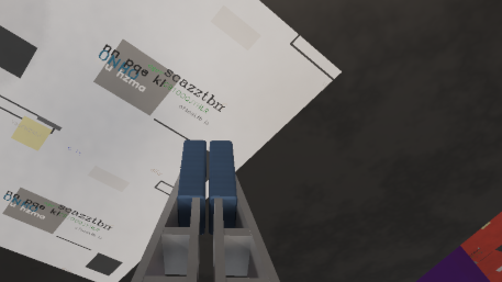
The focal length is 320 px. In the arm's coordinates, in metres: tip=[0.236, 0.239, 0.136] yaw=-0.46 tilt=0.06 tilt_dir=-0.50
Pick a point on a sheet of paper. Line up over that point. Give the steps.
Sheet of paper: pixel (90, 70)
Spot straight below the gripper: (200, 55)
Gap right in the image ≈ -0.070 m
Gap up in the image ≈ -0.010 m
Image right, in the arm's axes = (cos(yaw), sin(yaw)) = (cos(-0.46), sin(-0.46)) = (0.896, -0.444)
Image up, in the arm's axes = (-sin(yaw), cos(yaw)) = (0.444, 0.896)
Move = gap right × image right + gap up × image up = -0.070 × (0.896, -0.444) + (-0.010) × (0.444, 0.896) = (-0.067, 0.022) m
Goal = tip + move = (0.236, 0.239) + (-0.067, 0.022) = (0.169, 0.261) m
Distance to move = √((-0.067)² + 0.022²) = 0.071 m
Lined up before the move (within 0.02 m)? 0.071 ≥ 0.02, so no
